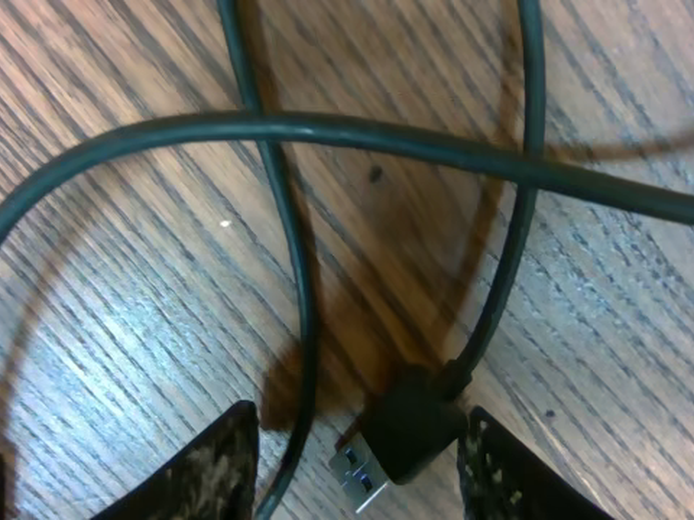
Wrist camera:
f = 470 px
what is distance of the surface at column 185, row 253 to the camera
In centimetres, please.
9
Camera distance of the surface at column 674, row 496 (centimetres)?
10
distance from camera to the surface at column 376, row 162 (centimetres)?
9
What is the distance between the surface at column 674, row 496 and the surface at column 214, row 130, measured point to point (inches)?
5
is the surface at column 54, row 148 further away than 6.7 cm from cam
Yes
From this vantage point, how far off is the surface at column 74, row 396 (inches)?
4
